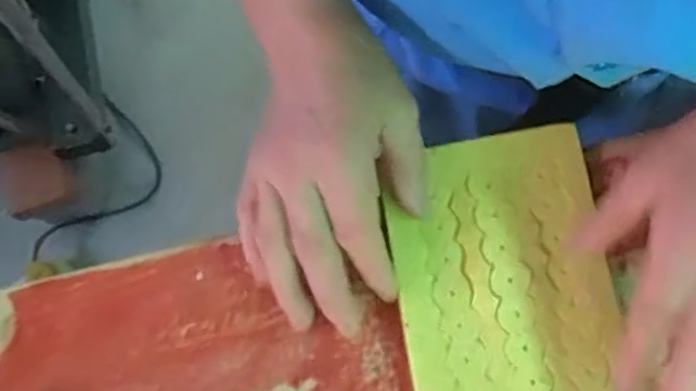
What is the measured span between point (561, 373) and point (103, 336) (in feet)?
0.794

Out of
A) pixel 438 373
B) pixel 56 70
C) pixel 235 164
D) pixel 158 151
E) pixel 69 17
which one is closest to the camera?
pixel 438 373

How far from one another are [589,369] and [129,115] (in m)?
1.177

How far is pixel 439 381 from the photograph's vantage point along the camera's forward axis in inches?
13.60

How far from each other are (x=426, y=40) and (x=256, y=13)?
0.092 m

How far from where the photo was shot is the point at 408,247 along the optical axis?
364 millimetres

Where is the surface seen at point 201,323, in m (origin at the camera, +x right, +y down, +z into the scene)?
(-0.077, 0.068, 0.369)

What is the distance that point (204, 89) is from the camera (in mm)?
1557

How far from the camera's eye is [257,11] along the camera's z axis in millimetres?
359

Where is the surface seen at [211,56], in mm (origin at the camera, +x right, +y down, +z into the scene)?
(-307, -319, 1585)

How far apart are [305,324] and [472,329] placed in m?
0.088

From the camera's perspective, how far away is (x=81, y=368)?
36.8 cm

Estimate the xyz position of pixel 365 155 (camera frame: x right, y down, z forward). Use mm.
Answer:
(10, -20, 336)

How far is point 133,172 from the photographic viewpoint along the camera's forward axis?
52.62 inches

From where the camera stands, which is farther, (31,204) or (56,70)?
(31,204)

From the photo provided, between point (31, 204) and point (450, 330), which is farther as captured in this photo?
point (31, 204)

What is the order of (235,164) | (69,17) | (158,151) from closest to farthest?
(69,17), (158,151), (235,164)

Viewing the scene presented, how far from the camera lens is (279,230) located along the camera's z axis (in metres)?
0.347

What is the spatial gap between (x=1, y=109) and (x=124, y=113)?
295 mm

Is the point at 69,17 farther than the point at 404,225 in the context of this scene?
Yes

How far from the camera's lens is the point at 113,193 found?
1.291 metres

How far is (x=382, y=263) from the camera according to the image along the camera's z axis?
0.341 m

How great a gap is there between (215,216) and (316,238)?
1208 mm
